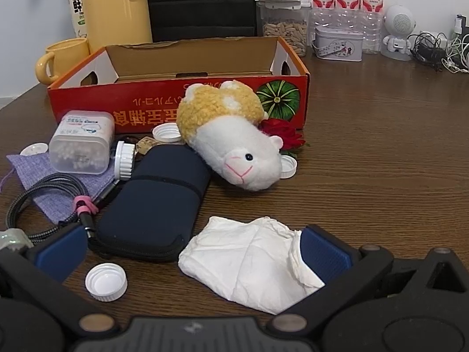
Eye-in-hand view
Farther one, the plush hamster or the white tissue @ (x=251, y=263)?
The plush hamster

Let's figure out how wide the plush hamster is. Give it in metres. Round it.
0.12 m

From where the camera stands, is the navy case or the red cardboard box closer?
The navy case

